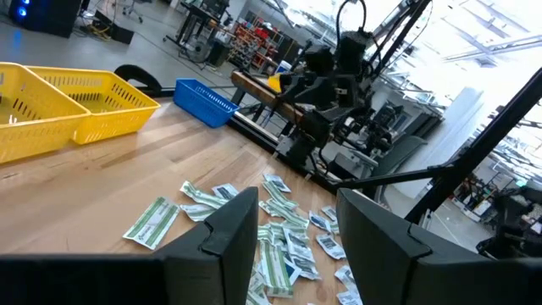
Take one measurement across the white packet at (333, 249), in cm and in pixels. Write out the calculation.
Actual span: about 5.3 cm
Endpoints: (321, 235), (341, 258)
Apparent span = sqrt((341 - 321)^2 + (258 - 235)^2) = 30 px
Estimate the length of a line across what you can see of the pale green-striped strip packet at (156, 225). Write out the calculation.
Actual span: about 3.4 cm
Endpoints: (142, 215), (166, 232)
Apparent span = sqrt((166 - 142)^2 + (232 - 215)^2) = 29 px
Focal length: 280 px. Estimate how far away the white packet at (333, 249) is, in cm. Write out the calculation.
Depth = focal length * actual span / apparent span = 280 * 5.3 / 30 = 49.5 cm
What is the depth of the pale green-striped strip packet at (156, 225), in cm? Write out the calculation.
Depth = focal length * actual span / apparent span = 280 * 3.4 / 29 = 32.8 cm
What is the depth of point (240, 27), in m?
4.155
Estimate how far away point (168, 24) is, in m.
4.685
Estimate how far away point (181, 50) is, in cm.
433.8
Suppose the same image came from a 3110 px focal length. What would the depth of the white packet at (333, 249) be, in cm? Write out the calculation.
Depth = focal length * actual span / apparent span = 3110 * 5.3 / 30 = 549.4 cm
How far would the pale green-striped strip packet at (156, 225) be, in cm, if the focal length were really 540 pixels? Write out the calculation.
Depth = focal length * actual span / apparent span = 540 * 3.4 / 29 = 63.3 cm
